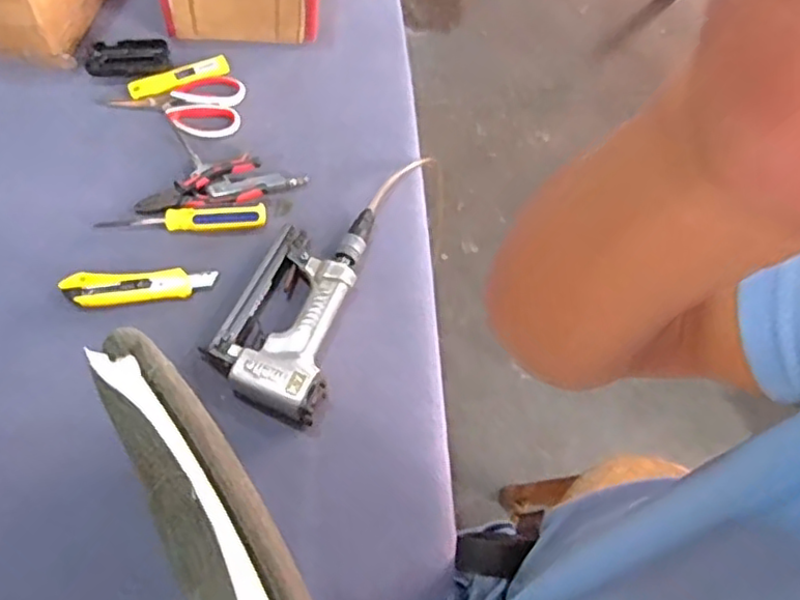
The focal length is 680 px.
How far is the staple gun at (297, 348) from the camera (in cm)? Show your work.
Edge pixels: (371, 207), (278, 418)
Actual span across the line of sight: about 25.2 cm
Apparent span = sqrt((371 - 278)^2 + (418 - 207)^2) = 231 px
Depth = focal length * actual span / apparent span = 680 * 25.2 / 231 = 74.2 cm
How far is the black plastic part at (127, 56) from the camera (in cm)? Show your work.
Edge pixels: (84, 63), (170, 56)
Actual span across the line of sight: about 11.8 cm
Apparent span = sqrt((170 - 84)^2 + (63 - 56)^2) = 86 px
Depth = focal length * actual span / apparent span = 680 * 11.8 / 86 = 93.3 cm
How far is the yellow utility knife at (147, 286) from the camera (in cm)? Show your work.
Edge pixels: (58, 290), (216, 283)
Actual span across the line of sight: about 17.4 cm
Apparent span = sqrt((216 - 58)^2 + (290 - 283)^2) = 158 px
Depth = focal length * actual span / apparent span = 680 * 17.4 / 158 = 74.9 cm
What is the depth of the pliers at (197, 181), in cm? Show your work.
Edge pixels: (135, 213), (251, 156)
Actual span across the line of sight: about 15.4 cm
Apparent span = sqrt((251 - 135)^2 + (213 - 156)^2) = 129 px
Depth = focal length * actual span / apparent span = 680 * 15.4 / 129 = 81.2 cm
